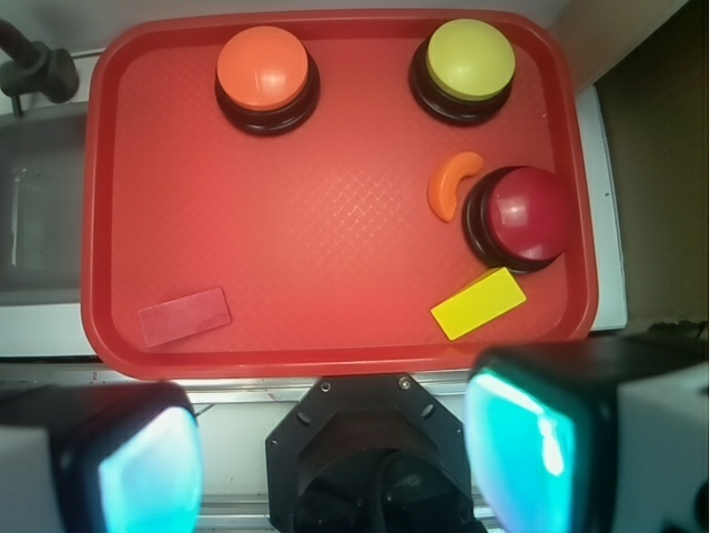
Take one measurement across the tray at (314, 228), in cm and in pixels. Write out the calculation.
True span ≈ 42.0 cm
Edge pixels: (85, 201), (585, 183)
Apparent span = sqrt((585 - 85)^2 + (201 - 183)^2) = 500 px
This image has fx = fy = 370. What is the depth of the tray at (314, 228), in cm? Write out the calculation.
Distance = focal length * true span / apparent span = 370 * 42.0 / 500 = 31.1 cm
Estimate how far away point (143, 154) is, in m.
0.312
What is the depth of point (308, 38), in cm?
32.3
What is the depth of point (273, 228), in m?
0.307
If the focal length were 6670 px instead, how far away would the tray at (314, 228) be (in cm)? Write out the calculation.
Distance = focal length * true span / apparent span = 6670 * 42.0 / 500 = 560.3 cm
